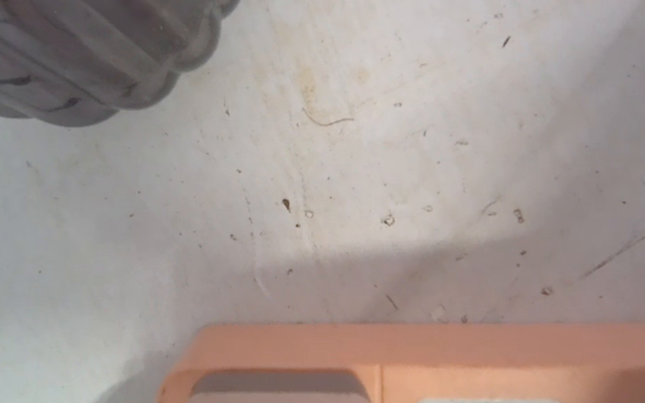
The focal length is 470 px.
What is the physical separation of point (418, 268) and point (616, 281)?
0.055m

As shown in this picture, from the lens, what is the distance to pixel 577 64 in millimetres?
139

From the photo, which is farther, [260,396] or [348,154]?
[348,154]

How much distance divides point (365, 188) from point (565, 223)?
5.7 centimetres

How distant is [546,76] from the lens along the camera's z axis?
0.139 m

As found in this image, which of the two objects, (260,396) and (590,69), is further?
(590,69)

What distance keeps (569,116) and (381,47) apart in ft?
0.184

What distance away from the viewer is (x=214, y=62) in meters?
0.141

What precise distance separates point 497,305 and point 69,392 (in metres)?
0.137

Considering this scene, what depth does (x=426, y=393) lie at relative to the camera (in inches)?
4.45

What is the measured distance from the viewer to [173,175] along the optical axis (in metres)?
0.143

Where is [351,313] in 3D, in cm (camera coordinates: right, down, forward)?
(0.8, 3.2, 14.3)

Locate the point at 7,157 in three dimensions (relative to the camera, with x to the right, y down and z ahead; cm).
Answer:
(-10.1, -1.3, 14.3)

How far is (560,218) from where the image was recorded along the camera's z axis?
0.141 meters

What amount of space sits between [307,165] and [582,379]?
0.085 m

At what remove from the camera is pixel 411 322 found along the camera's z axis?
5.63 inches

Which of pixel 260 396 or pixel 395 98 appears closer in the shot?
pixel 260 396

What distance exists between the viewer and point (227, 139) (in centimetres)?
14.2

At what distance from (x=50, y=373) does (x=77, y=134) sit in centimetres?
7.3

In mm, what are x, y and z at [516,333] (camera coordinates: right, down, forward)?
(53, 34, 135)

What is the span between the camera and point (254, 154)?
14.2 centimetres
